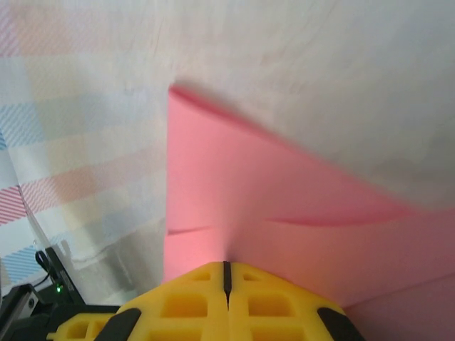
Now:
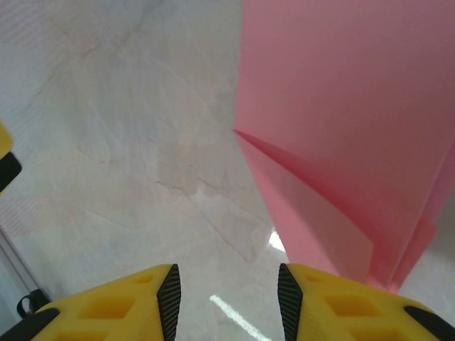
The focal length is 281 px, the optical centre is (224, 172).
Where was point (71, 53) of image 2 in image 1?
out of view
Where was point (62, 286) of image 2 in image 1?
[55, 242]
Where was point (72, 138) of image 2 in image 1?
[21, 133]
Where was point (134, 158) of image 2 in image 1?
[41, 146]
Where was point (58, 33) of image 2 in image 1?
out of view
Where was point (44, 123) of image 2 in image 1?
[10, 122]
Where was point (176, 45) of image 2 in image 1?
[23, 61]
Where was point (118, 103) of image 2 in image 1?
[24, 106]
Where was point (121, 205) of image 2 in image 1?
[49, 181]
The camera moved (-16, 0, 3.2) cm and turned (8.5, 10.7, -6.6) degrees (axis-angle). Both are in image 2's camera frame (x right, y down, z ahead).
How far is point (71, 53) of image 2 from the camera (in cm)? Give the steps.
Same point in image 1: out of view, so can't triangulate
Depth ≈ 24.5 cm
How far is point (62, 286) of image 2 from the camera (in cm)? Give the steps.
Same point in image 1: (55, 242)
Lens distortion: small
With the camera's turn undone = (55, 242) rotated by (-8.5, -10.7, 6.6) degrees = (-50, 275)
Disparity in x = -50 - 62 = -112 px
Pixels from centre = -50 - 224 = -274 px
Depth = (focal length * move right - pixels from centre * move ahead) / disparity = (281 * (-16) - (-274) * 3.2) / (-112) = (-4496 - (-876.8)) / (-112) = -3619.2 / (-112) = 32.3 cm
